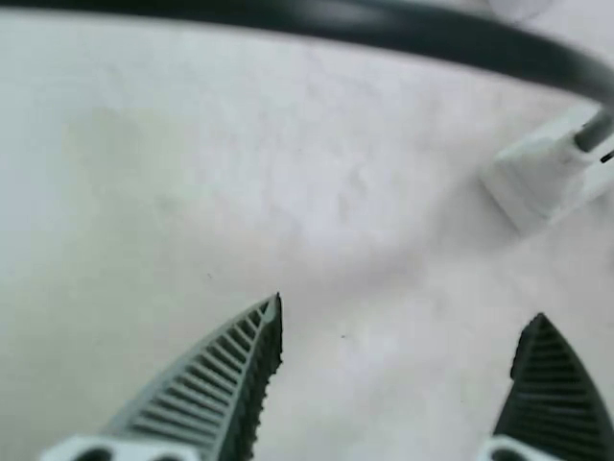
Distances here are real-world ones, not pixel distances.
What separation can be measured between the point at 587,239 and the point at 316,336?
103mm

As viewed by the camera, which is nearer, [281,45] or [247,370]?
[247,370]

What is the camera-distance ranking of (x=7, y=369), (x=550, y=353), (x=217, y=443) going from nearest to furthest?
(x=217, y=443) → (x=550, y=353) → (x=7, y=369)

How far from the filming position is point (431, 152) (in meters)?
0.168

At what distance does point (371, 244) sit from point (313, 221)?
0.081 feet

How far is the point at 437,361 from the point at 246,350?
3.22 inches

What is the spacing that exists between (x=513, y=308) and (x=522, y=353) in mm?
54

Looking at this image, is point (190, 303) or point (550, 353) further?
point (190, 303)

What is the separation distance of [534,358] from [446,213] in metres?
0.071

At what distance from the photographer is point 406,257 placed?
16.3 cm

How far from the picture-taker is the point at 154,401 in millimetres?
85

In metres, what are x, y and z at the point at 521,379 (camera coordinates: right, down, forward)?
(0.049, 0.034, 0.099)

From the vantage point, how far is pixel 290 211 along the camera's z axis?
0.173 metres

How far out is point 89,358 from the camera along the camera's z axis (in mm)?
176

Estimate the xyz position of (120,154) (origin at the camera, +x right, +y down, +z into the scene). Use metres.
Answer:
(-0.082, -0.033, 0.189)

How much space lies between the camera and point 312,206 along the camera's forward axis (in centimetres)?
17.2

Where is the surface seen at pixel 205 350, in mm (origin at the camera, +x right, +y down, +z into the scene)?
(-23, 27, 98)

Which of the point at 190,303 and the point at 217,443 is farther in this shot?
the point at 190,303

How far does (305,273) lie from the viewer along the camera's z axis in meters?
0.168

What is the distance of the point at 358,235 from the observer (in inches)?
6.57

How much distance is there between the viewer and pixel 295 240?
0.170 m

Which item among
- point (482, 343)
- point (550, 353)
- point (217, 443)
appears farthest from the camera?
point (482, 343)
